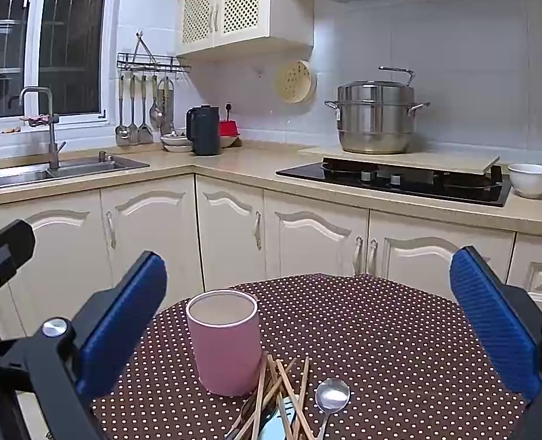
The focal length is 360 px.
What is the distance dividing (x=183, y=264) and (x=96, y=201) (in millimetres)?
490

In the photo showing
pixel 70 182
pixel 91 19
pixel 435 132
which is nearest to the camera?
pixel 70 182

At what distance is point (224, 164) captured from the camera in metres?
1.457

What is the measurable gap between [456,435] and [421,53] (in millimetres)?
1347

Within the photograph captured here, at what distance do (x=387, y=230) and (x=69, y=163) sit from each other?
4.521ft

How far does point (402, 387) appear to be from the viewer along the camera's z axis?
0.377 m

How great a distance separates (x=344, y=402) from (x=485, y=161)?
89.7 centimetres

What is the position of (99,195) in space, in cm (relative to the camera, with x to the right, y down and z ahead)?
(-61.6, -6.2, 116.8)

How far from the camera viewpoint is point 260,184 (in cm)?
119.0

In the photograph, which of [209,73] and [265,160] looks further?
[209,73]

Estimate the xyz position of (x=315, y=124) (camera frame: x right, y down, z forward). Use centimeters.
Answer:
(21.4, -45.9, 166.1)

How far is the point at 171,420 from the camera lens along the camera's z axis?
1.109ft

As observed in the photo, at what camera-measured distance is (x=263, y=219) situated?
4.046ft

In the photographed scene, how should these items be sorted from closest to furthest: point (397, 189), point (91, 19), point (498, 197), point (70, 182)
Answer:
point (498, 197), point (397, 189), point (70, 182), point (91, 19)

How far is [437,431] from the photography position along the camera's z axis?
300 mm

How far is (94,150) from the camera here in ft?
5.339

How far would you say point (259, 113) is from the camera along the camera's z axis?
1.893m

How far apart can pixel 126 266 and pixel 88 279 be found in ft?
0.553

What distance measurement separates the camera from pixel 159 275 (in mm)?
118

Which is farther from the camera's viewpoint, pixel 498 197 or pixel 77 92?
pixel 77 92

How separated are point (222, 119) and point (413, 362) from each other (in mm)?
1880

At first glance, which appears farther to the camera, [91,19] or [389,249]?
[91,19]

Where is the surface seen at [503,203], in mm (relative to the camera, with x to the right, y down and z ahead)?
(580, -17, 760)
